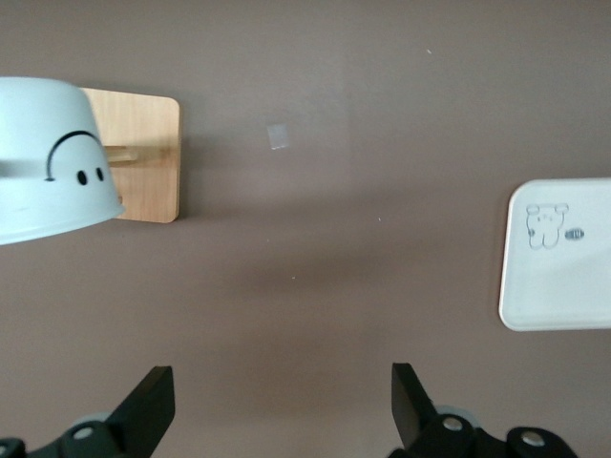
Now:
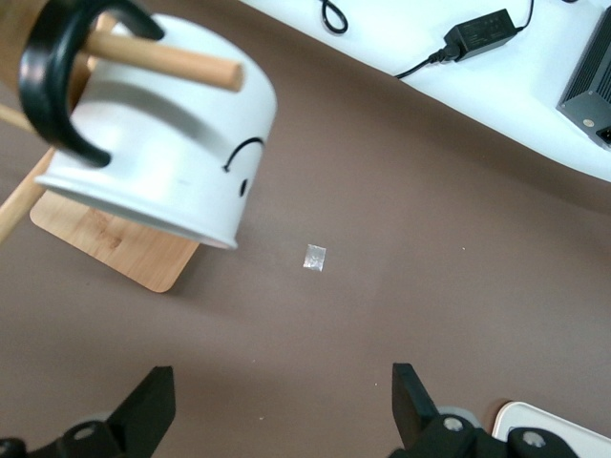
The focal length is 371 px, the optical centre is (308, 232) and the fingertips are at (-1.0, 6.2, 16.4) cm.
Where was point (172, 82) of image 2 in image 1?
out of view
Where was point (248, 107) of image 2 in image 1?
[29, 122]
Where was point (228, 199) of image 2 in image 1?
[71, 196]
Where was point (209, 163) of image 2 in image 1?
[32, 185]
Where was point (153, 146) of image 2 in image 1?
out of view
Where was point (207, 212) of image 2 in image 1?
[55, 216]
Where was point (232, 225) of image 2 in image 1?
[94, 207]
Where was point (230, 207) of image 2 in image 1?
[79, 199]
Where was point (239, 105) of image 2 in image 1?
[19, 128]
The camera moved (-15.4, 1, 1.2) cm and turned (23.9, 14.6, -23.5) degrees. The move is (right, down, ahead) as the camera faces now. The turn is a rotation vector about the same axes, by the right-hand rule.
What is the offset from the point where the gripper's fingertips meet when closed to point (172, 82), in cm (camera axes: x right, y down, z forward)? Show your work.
Same point in image 1: out of view, so can't triangulate
Estimated depth ≈ 15.4 cm
Right of the camera = (x - centre x) · depth / focal length = (172 - 308) · 15.4 / 371 = -5.6 cm
Down from the camera = (y - centre y) · depth / focal length = (82 - 232) · 15.4 / 371 = -6.2 cm
Offset = (right, down, depth) - fingertips = (-5.6, -6.2, 15.4) - (-1.0, 6.2, 16.4) = (-4.6, -12.4, -1.0) cm
Is that point where the fingertips would close? no
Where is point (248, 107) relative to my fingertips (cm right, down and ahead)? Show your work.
Same point in image 1: (29, 122)
Lens distortion: small
Without the rotation = (29, 122) rotated by (-23.9, -14.6, 23.5) degrees = (-59, 135)
Shift in x = -59 - 248 = -307 px
Pixels from centre = -59 - 308 = -367 px
Depth = (focal length · move right - pixels from centre · move ahead) / shift = (371 · (-15.4) - (-367) · 1.2) / (-307) = (-5713.4 - (-440.4)) / (-307) = -5273 / (-307) = 17.2 cm
Right of the camera = (x - centre x) · depth / focal length = (248 - 308) · 17.2 / 371 = -2.8 cm
Down from the camera = (y - centre y) · depth / focal length = (107 - 232) · 17.2 / 371 = -5.8 cm
Offset = (right, down, depth) - fingertips = (-2.8, -5.8, 17.2) - (-1.0, 6.2, 16.4) = (-1.8, -12.0, 0.8) cm
Is that point where the fingertips would close? no
